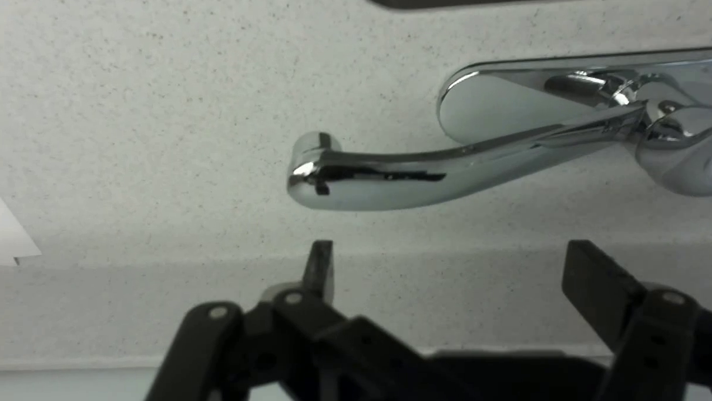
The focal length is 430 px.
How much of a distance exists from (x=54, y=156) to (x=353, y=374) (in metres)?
0.35

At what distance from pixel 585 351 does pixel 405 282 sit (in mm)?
140

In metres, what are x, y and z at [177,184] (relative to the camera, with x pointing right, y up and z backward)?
(-0.146, 0.013, -0.353)

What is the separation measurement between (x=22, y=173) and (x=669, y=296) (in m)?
0.43

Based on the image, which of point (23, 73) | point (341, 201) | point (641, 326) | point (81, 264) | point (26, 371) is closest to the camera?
point (641, 326)

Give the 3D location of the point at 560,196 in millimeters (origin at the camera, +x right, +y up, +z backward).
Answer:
(165, 4, -346)

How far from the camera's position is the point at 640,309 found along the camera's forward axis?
107 millimetres

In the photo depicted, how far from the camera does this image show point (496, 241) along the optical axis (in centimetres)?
37.7

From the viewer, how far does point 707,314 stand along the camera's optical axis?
0.373ft

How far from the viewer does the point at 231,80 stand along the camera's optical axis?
296mm

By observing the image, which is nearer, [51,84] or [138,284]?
[51,84]

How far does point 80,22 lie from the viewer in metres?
0.28

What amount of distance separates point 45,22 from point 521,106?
0.31 metres

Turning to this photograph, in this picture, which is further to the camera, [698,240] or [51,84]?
[698,240]

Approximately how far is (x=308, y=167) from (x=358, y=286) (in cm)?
21.5

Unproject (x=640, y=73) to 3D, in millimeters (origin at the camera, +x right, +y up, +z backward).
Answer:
(181, 81, -272)

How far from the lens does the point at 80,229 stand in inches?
15.25

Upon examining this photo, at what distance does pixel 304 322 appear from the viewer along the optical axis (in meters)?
0.10

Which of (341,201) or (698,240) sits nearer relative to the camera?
(341,201)

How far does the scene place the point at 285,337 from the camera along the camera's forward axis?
0.368ft

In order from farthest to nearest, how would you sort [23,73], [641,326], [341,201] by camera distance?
[23,73] → [341,201] → [641,326]

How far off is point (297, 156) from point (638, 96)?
0.22m

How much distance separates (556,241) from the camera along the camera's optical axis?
0.37 metres
